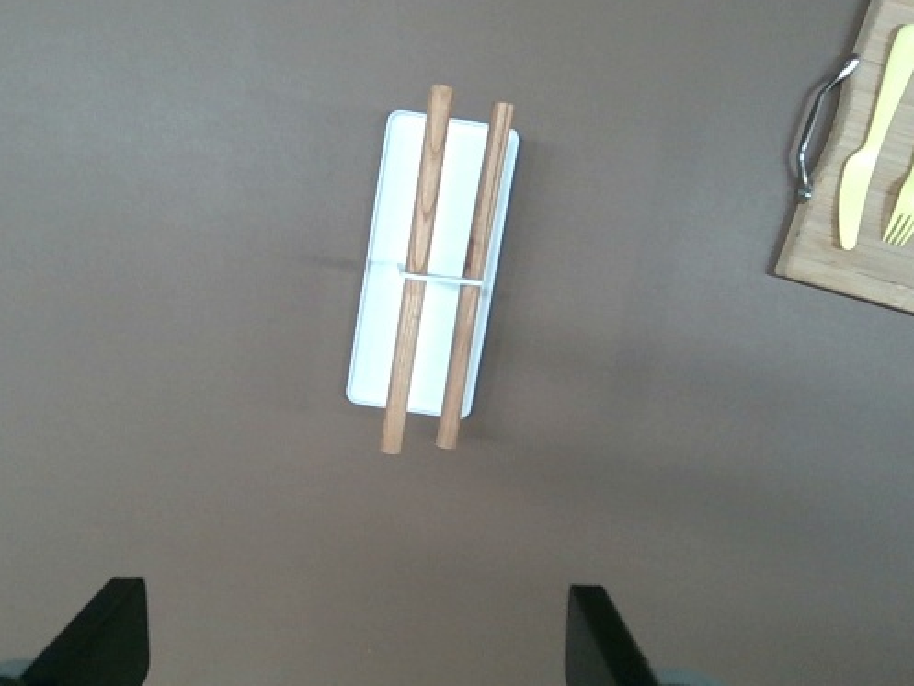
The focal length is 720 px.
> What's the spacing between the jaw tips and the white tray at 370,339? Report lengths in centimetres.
About 42.9 centimeters.
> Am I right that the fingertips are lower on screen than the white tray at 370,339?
Yes.
